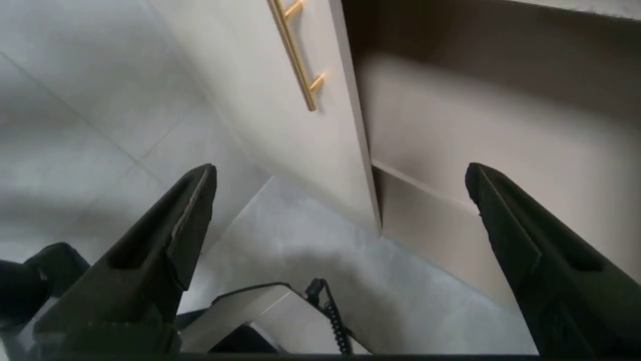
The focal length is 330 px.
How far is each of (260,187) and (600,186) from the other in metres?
0.835

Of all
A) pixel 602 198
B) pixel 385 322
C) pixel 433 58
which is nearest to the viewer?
pixel 602 198

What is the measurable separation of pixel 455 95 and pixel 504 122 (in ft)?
0.292

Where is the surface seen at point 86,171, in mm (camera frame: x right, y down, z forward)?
(-436, -12, 612)

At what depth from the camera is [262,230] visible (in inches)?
38.56

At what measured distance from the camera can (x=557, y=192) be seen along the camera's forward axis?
42.8 centimetres

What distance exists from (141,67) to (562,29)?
75.5 centimetres

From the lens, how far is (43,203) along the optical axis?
1.906 ft

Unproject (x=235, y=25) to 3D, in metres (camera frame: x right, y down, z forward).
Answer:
(-0.103, -0.191, 0.408)

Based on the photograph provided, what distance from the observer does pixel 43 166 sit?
0.554m

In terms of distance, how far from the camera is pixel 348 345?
1.808 ft

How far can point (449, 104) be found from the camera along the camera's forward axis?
0.535 m

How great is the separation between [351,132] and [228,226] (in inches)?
26.66

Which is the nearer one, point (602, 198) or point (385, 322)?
point (602, 198)

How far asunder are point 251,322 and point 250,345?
0.126ft

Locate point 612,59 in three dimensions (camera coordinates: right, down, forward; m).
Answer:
(0.465, -0.188, 0.515)

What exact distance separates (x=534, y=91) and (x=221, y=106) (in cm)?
58.9

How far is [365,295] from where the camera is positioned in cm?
82.2

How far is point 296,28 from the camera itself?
341 mm

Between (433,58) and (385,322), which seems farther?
(385,322)

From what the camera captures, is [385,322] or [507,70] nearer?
[507,70]

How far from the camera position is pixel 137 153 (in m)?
0.675

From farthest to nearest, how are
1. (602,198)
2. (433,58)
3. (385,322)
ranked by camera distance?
(385,322) → (433,58) → (602,198)
